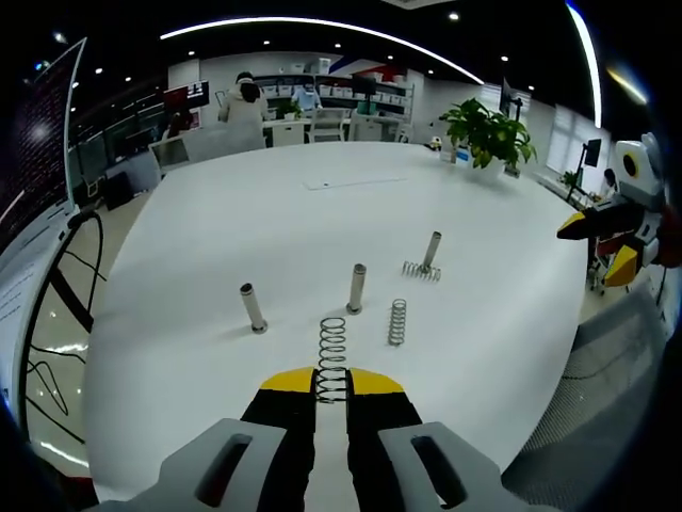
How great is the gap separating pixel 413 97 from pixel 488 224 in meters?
7.193

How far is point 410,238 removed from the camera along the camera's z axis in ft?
1.155

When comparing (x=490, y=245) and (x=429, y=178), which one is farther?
(x=429, y=178)

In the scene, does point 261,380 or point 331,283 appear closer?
point 261,380

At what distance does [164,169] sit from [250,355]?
252.2cm

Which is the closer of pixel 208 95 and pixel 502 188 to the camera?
pixel 502 188

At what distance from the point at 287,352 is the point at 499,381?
21.8 centimetres

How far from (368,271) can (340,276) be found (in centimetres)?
3.8

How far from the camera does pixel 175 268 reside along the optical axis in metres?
0.274

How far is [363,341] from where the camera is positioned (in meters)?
0.207

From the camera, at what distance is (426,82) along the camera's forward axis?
489.9 cm

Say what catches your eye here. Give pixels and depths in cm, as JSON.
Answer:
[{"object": "spring", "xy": [331, 353], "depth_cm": 19.6}]

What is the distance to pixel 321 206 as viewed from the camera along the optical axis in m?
0.424

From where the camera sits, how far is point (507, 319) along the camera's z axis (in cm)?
22.3

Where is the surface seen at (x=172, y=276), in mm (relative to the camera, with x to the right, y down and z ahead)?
(-232, 15, 260)

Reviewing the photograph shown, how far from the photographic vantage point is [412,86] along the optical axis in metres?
4.911

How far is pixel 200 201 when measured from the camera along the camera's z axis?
17.93 inches

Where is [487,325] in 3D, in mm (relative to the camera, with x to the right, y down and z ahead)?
(182, 71, 218)
